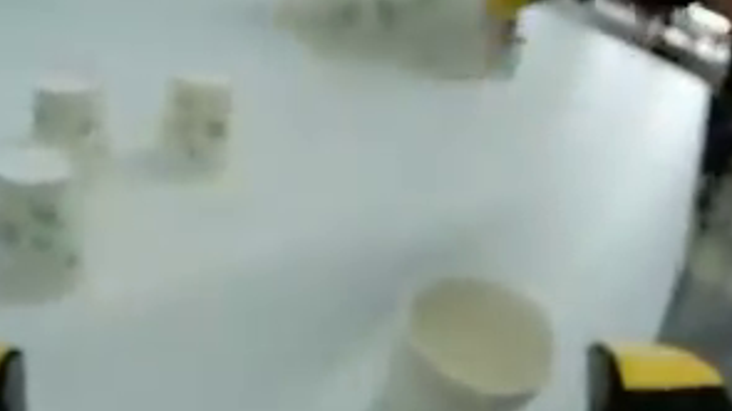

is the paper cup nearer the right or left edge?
Left

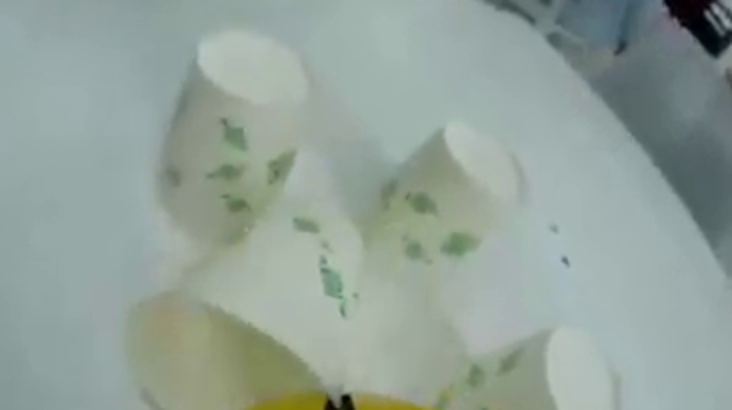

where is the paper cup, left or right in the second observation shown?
Left

